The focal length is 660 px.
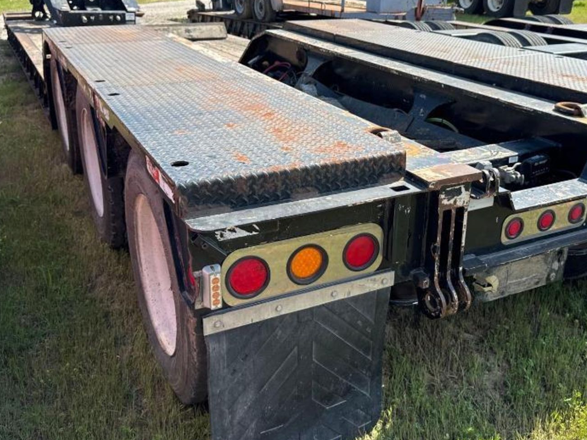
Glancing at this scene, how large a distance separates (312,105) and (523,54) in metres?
1.70

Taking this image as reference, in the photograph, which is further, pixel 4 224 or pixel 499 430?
pixel 4 224

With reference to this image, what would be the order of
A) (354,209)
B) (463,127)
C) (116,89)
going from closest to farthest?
(354,209) → (116,89) → (463,127)

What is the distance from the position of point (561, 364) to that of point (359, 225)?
55.4 inches

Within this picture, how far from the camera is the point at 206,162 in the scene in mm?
2026

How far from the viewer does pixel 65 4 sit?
887 cm

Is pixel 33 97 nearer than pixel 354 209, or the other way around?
pixel 354 209

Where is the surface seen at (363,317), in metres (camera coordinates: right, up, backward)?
(0.24, -0.33, -2.26)

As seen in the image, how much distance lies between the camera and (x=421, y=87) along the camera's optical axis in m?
3.66

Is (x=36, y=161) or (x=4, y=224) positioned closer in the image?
(x=4, y=224)

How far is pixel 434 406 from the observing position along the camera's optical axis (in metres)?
2.71

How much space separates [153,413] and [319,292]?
101 cm

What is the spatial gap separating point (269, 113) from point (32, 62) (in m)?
5.74

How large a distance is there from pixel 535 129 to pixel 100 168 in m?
2.30

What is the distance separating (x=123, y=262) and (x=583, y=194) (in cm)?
260

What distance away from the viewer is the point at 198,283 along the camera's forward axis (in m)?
1.97

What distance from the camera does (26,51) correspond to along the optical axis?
8.18 meters

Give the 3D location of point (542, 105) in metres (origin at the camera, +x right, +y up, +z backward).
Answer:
(1.12, 0.52, -2.90)

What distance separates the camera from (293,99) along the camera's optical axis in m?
2.87

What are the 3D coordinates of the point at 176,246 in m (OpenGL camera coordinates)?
(-0.38, -0.09, -2.23)

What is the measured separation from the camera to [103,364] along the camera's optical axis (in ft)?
9.93

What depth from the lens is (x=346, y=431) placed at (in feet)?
7.98

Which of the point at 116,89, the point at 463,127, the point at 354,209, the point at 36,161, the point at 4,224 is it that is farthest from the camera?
the point at 36,161
